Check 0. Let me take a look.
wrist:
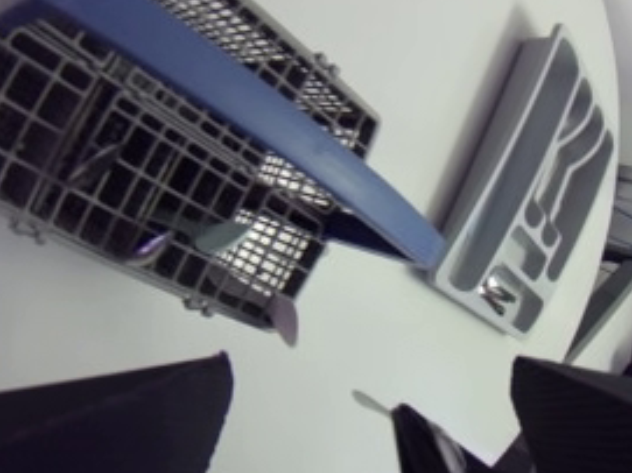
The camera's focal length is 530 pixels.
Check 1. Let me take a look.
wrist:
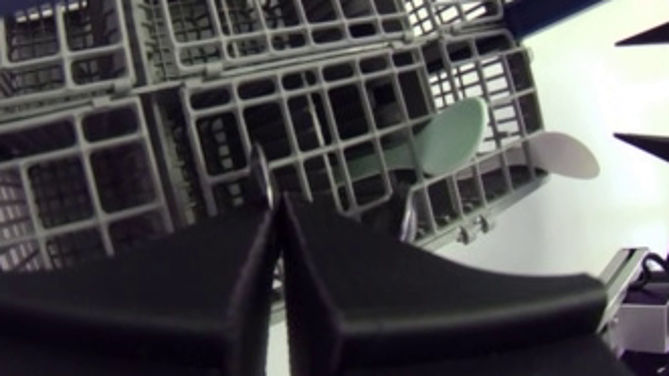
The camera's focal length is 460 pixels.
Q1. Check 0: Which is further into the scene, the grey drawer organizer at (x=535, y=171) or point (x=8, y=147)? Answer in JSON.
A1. {"value": "grey drawer organizer at (x=535, y=171)"}

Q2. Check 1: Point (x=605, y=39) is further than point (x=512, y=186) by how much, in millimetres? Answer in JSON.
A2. {"value_mm": 284}

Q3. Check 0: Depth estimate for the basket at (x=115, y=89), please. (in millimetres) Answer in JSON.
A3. {"value_mm": 222}

